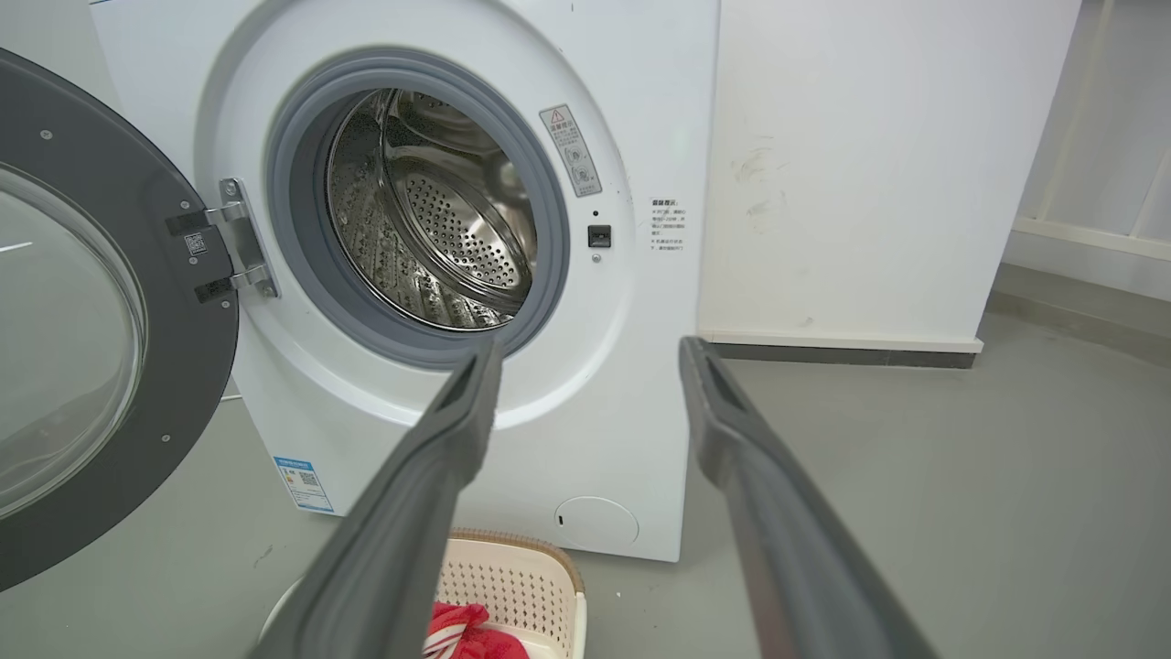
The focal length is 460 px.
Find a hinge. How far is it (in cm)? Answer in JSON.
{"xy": [241, 238], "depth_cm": 51.9}
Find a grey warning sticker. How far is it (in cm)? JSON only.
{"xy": [569, 150], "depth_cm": 41.7}
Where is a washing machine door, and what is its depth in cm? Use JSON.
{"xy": [192, 349], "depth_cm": 48.0}
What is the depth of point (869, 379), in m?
1.02
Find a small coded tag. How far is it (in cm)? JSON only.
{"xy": [194, 243], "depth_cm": 47.3}
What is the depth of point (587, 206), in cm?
43.8
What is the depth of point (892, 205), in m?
0.90
